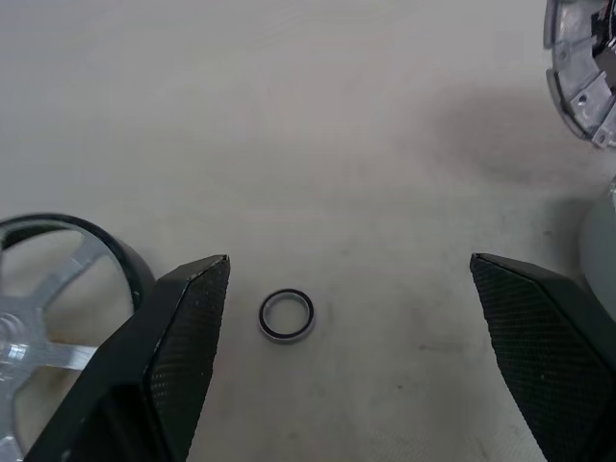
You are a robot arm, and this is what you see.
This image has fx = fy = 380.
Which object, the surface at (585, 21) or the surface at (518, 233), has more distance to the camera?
surface at (518, 233)

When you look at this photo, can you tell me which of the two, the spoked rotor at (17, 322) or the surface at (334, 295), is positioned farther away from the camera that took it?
surface at (334, 295)

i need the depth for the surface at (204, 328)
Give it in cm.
8.1

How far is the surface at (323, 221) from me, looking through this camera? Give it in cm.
15.8

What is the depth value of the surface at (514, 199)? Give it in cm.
15.8

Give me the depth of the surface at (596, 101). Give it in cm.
12.3

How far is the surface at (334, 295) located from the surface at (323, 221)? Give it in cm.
3.5

